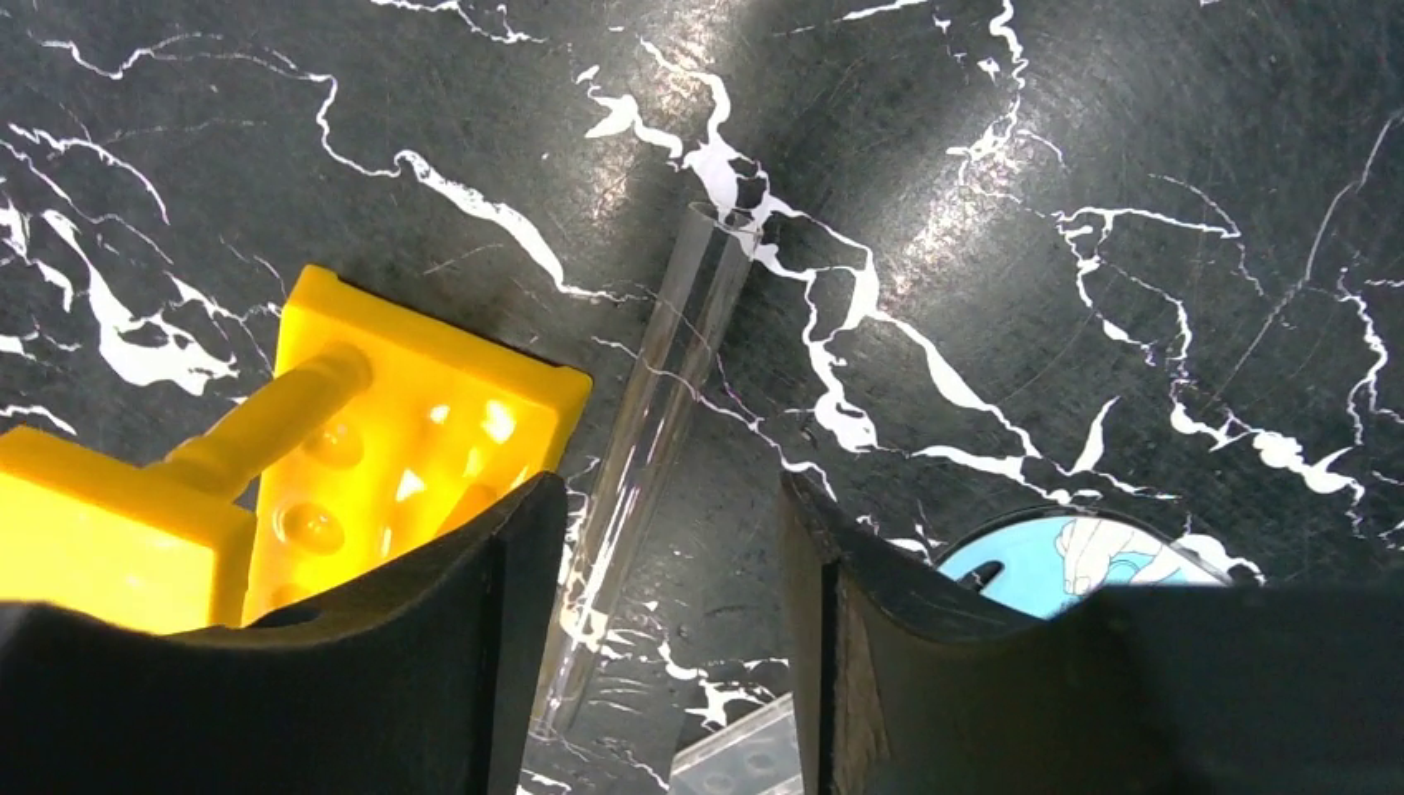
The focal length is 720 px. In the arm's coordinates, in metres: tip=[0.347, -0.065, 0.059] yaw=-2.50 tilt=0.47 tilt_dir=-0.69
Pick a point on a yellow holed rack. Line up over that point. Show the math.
Yellow holed rack: pixel (406, 418)
Going straight down, the gripper lands at: (692, 400)
Error right in the picture ≈ -0.073 m
Error up in the picture ≈ -0.001 m
Picture right, in the arm's axes = (cos(yaw), sin(yaw)) = (cos(-2.50), sin(-2.50)) = (-0.801, -0.598)
Picture up, in the arm's axes = (-sin(yaw), cos(yaw)) = (0.598, -0.801)
Move = error right * picture right + error up * picture up = -0.073 * (-0.801, -0.598) + (-0.001) * (0.598, -0.801) = (0.058, 0.044) m
Target = tip + move = (0.347, -0.065) + (0.058, 0.044) = (0.405, -0.021) m
Distance to move = sqrt(0.058^2 + 0.044^2) = 0.073 m
Already lined up (within 0.02 m)? 0.073 >= 0.02, so no
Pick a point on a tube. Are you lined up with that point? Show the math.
Tube: pixel (709, 265)
Going straight down, the gripper lands at: (692, 400)
Error right in the picture ≈ 0.005 m
Error up in the picture ≈ 0.036 m
Picture right, in the arm's axes = (cos(yaw), sin(yaw)) = (cos(-2.50), sin(-2.50)) = (-0.801, -0.598)
Picture up, in the arm's axes = (-sin(yaw), cos(yaw)) = (0.598, -0.801)
Move = error right * picture right + error up * picture up = 0.005 * (-0.801, -0.598) + 0.036 * (0.598, -0.801) = (0.018, -0.032) m
Target = tip + move = (0.347, -0.065) + (0.018, -0.032) = (0.365, -0.097) m
Distance to move = sqrt(0.018^2 + (-0.032)^2) = 0.037 m
Lined up (within 0.02 m)? 0.037 >= 0.02, so no
